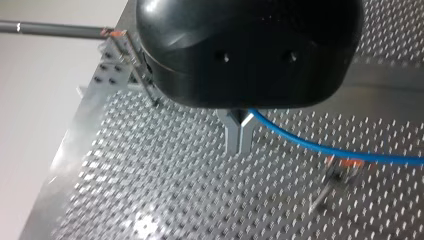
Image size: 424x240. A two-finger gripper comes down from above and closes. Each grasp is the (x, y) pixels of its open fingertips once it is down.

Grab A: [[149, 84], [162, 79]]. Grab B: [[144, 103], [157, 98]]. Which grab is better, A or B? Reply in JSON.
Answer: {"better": "B", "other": "misses"}

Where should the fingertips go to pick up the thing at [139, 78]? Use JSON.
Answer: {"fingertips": [[137, 92], [152, 84]]}

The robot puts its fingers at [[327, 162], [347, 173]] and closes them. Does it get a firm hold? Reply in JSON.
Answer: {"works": false, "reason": "misses"}

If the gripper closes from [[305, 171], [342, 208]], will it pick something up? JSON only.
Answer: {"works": true}

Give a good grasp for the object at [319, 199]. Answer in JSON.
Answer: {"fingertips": [[314, 186], [337, 199]]}

